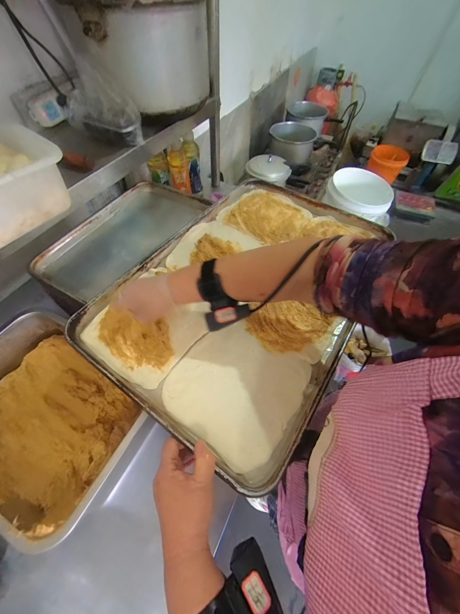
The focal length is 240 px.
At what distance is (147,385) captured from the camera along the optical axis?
1.222 feet

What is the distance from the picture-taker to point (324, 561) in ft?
0.731

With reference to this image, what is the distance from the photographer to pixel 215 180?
3.299 ft

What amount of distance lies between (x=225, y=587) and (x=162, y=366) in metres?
0.257

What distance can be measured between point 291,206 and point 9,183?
0.566 meters

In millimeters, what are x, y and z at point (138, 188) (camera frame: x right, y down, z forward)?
(-263, -341, 694)

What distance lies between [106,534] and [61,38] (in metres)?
1.077

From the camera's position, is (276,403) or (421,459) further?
(276,403)

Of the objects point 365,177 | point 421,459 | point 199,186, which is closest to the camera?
point 421,459

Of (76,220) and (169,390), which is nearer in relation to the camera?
(169,390)

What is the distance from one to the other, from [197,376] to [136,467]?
0.885 ft

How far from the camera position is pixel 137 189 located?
692mm

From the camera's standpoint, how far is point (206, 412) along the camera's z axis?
13.80 inches

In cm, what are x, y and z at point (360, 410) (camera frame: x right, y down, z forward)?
(14.0, 11.1, 25.9)

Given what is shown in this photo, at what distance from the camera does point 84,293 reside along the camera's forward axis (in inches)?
20.14

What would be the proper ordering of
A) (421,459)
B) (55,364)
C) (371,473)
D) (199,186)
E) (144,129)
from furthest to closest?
(199,186)
(144,129)
(55,364)
(371,473)
(421,459)

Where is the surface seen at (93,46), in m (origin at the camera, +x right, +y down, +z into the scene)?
(-0.279, -0.532, 0.493)

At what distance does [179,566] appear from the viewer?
23.8 cm

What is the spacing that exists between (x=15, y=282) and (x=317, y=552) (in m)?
0.948

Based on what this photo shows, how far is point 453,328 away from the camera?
0.637ft

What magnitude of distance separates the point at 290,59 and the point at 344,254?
1992 millimetres

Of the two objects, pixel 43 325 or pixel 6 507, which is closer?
pixel 6 507

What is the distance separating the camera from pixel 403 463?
0.198 metres
